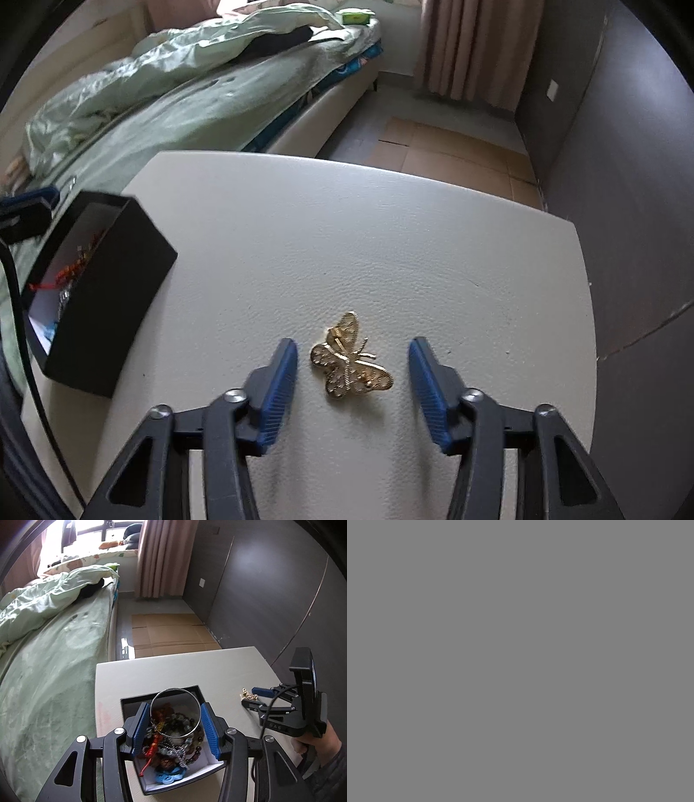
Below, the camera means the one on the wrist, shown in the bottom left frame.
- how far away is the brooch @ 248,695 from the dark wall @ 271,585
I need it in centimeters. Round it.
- 67 centimeters
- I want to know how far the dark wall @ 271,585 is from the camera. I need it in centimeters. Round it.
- 46 centimeters from the camera.
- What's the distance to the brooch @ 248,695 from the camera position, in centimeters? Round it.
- The depth is 24 centimeters.
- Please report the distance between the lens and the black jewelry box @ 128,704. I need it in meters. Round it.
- Roughly 0.15 meters.
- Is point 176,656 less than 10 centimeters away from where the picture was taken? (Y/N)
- N.
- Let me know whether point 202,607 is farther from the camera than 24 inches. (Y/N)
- Y.
